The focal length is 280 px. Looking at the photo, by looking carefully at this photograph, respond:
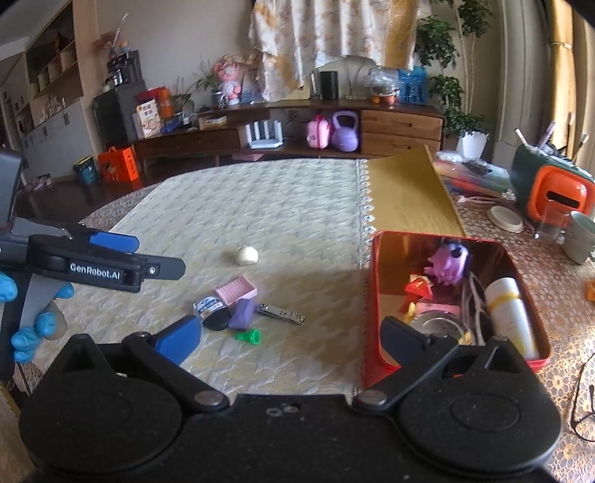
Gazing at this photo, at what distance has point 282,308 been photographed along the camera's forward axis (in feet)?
1.05

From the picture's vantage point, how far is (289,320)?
304 mm

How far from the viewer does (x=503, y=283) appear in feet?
0.78

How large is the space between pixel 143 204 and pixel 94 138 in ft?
8.86

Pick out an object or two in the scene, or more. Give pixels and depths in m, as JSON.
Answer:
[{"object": "floor", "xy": [74, 193], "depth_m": 2.260}, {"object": "black speaker", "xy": [329, 84], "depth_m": 1.643}, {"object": "long dark wood sideboard", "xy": [290, 126], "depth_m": 1.956}, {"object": "pink case", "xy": [319, 131], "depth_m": 1.650}, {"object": "purple kettlebell", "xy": [346, 132], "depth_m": 1.599}, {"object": "red tin", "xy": [376, 297], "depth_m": 0.242}]

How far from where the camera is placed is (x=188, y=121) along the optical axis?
6.698 ft

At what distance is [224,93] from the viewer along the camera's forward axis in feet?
5.99

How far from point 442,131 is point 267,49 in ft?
4.08

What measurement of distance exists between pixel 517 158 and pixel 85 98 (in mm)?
3423

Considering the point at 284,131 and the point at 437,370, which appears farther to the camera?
the point at 284,131

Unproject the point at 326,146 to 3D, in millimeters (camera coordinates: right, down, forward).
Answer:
(225, -701, 1715)

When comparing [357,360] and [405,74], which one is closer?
[357,360]

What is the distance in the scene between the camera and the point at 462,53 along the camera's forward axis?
43.70 inches

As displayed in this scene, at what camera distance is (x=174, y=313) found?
0.33m

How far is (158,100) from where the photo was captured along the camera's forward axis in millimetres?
2036

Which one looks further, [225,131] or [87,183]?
[87,183]

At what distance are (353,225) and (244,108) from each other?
5.522 ft

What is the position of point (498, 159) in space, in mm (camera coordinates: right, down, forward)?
(1293, -589, 1314)
